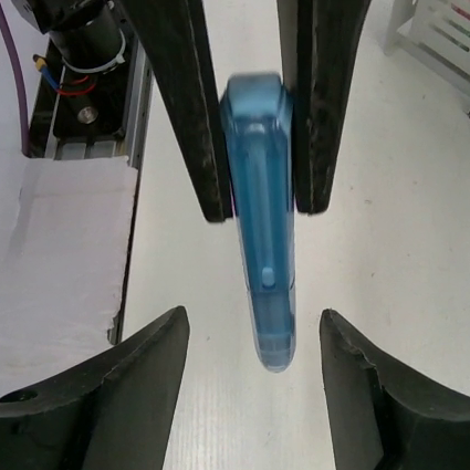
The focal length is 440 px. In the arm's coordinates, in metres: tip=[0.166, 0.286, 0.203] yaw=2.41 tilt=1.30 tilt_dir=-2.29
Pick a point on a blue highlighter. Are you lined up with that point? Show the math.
Blue highlighter: at (257, 105)
Spot straight below the gripper: (252, 320)
Error right in the image ≈ 0.008 m
Error up in the image ≈ 0.012 m
Image right, in the arm's axes = (cos(yaw), sin(yaw)) = (cos(2.41), sin(2.41)) = (-0.744, 0.668)
Image up, in the arm's axes = (-sin(yaw), cos(yaw)) = (-0.668, -0.744)
Move = error right * image right + error up * image up = 0.008 * (-0.744, 0.668) + 0.012 * (-0.668, -0.744) = (-0.014, -0.004) m
Target = tip + move = (0.166, 0.286) + (-0.014, -0.004) = (0.152, 0.282) m
Length of the move = sqrt((-0.014)^2 + (-0.004)^2) = 0.015 m
Lined up (within 0.02 m)? 0.015 < 0.02, so yes
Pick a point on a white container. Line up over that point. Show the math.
White container: at (466, 32)
Spot straight below the gripper: (252, 320)
Error right in the image ≈ 0.160 m
Error up in the image ≈ 0.280 m
Image right, in the arm's axes = (cos(yaw), sin(yaw)) = (cos(2.41), sin(2.41)) = (-0.744, 0.668)
Image up, in the arm's axes = (-sin(yaw), cos(yaw)) = (-0.668, -0.744)
Move = error right * image right + error up * image up = 0.160 * (-0.744, 0.668) + 0.280 * (-0.668, -0.744) = (-0.306, -0.101) m
Target = tip + move = (0.166, 0.286) + (-0.306, -0.101) = (-0.140, 0.185) m
Length of the move = sqrt((-0.306)^2 + (-0.101)^2) = 0.322 m
Lined up already (within 0.02 m)? 0.322 >= 0.02, so no
